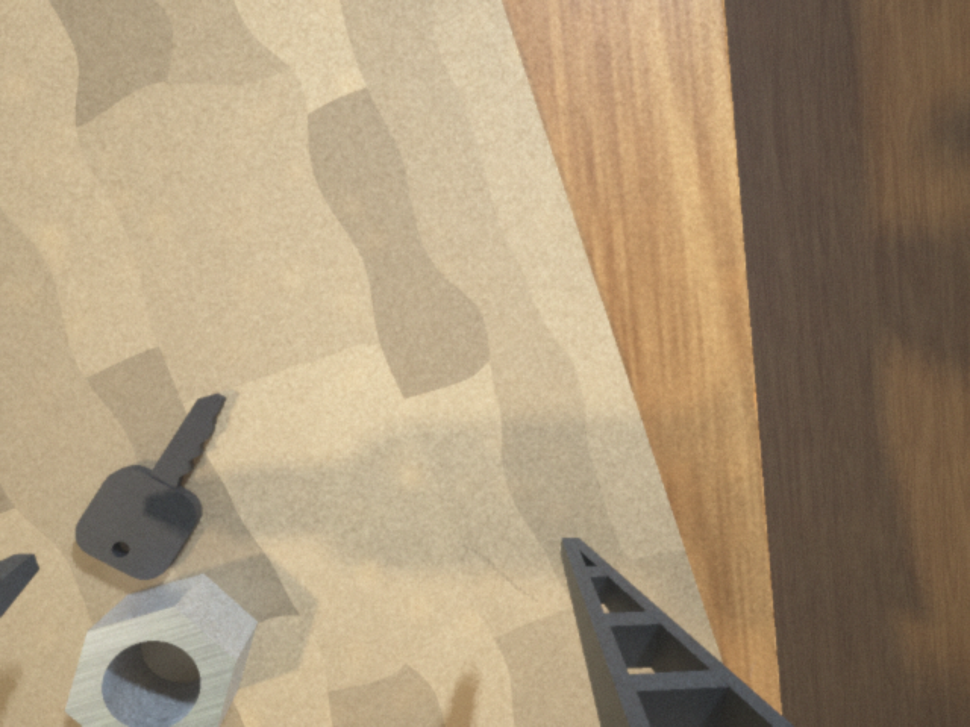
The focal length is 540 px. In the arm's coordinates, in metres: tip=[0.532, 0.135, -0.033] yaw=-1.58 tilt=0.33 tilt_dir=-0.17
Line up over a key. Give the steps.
Key: at (150, 503)
Spot straight below the gripper: (327, 513)
Gap right in the picture ≈ -0.041 m
Gap up in the picture ≈ 0.006 m
Picture right, in the arm's axes = (cos(yaw), sin(yaw)) = (cos(-1.58), sin(-1.58)) = (-0.009, -1.000)
Picture up, in the arm's axes = (-sin(yaw), cos(yaw)) = (1.000, -0.009)
Move = gap right * picture right + gap up * picture up = -0.041 * (-0.009, -1.000) + 0.006 * (1.000, -0.009) = (0.006, 0.041) m
New position = tip + move = (0.532, 0.135) + (0.006, 0.041) = (0.538, 0.176) m
Length of the move = sqrt(0.006^2 + 0.041^2) = 0.041 m
Lined up already (within 0.02 m)? 0.041 >= 0.02, so no
